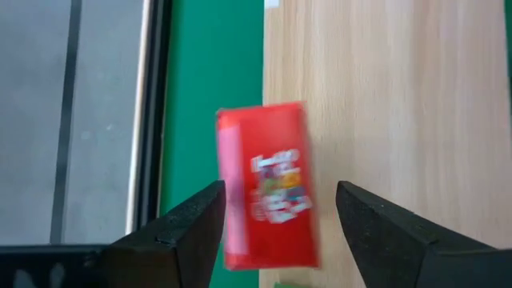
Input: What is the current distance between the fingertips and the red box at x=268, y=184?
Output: Around 0.8 cm to the red box at x=268, y=184.
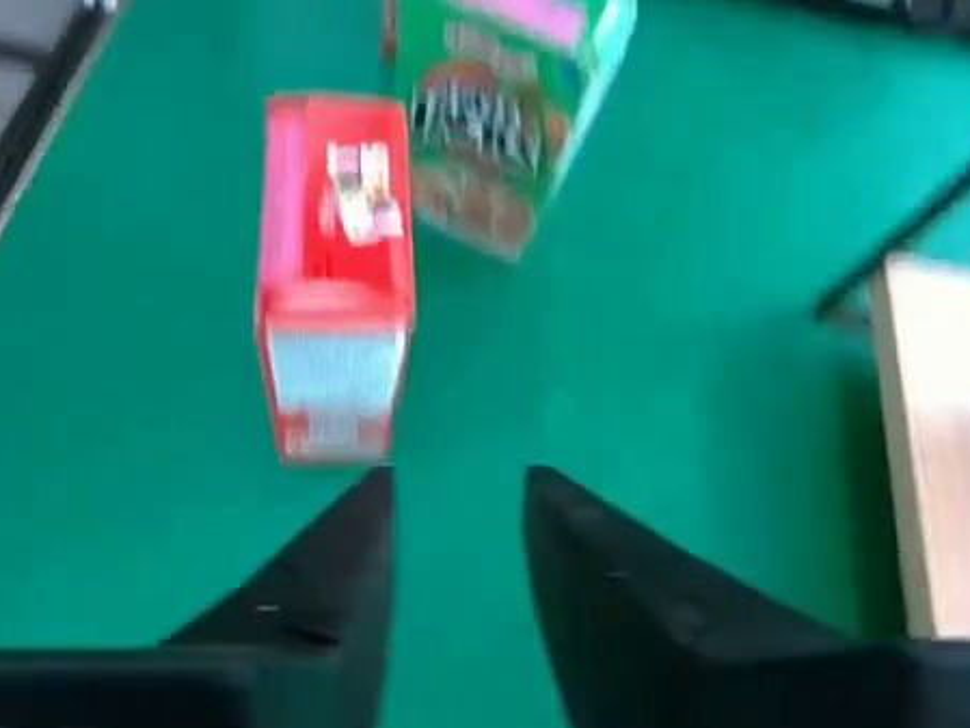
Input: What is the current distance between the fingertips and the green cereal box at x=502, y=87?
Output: Around 19.0 cm to the green cereal box at x=502, y=87.
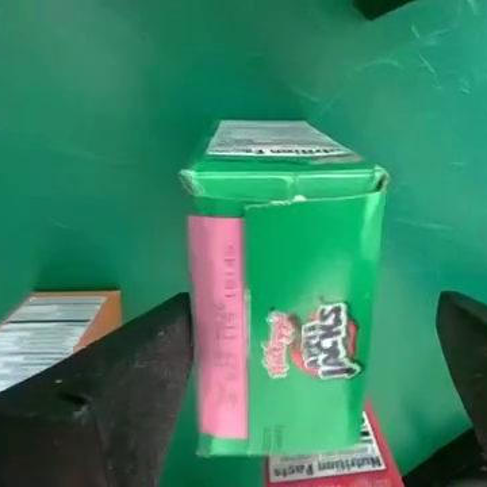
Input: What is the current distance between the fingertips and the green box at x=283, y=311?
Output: Around 1.7 cm to the green box at x=283, y=311.
